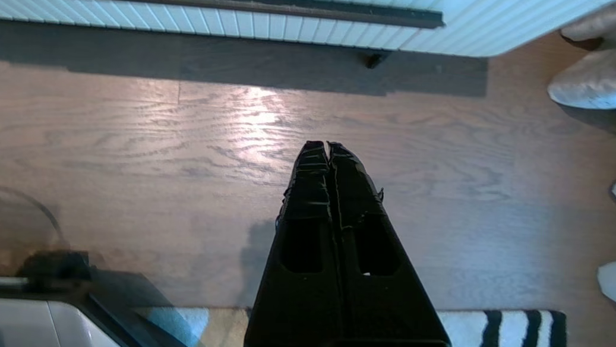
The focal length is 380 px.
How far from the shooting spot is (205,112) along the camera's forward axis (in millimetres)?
668

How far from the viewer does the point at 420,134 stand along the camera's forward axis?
712 mm

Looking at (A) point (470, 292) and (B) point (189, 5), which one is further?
(A) point (470, 292)

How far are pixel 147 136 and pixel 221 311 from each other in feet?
1.098

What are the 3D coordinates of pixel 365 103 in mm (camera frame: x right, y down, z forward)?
(102, -127, 700)

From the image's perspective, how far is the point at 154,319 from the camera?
0.655 m

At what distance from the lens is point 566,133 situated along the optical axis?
0.750 metres

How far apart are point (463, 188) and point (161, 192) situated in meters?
0.551

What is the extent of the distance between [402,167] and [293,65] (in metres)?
0.271

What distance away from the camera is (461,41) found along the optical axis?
53.6 cm

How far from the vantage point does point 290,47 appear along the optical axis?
684 millimetres

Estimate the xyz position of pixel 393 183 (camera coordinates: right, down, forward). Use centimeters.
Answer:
(15.5, 1.8, 70.7)

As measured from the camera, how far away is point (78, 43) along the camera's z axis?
642mm

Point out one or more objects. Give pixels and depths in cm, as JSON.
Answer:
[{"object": "striped rug", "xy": [509, 340], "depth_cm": 73.2}]

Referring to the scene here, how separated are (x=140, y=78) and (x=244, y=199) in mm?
279

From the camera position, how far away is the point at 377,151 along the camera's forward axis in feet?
2.305
